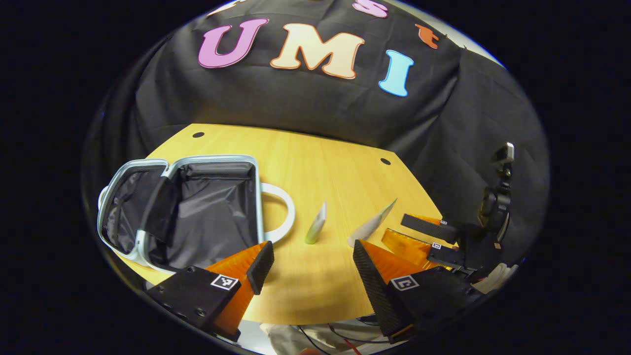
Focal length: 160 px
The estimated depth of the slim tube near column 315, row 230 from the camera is 27.0 centimeters.
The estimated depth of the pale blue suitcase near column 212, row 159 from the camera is 33.6 centimeters.
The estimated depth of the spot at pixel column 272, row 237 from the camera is 26.4 centimeters.
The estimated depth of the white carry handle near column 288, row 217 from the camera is 30.1 centimeters.
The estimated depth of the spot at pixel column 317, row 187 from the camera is 45.5 centimeters.
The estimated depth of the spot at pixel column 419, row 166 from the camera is 82.1 centimeters.
